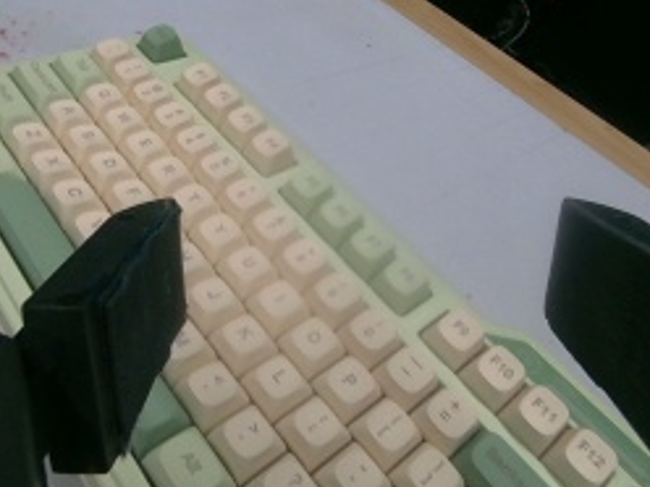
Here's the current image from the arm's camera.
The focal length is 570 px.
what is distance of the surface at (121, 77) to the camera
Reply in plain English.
Estimated at 0.264 metres.
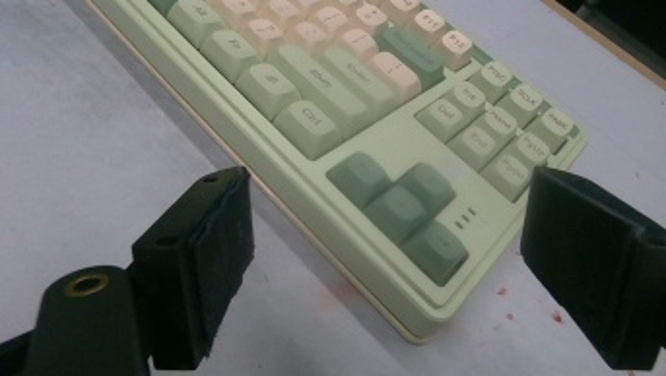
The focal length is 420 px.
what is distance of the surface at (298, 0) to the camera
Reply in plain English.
Estimated at 0.207 metres.
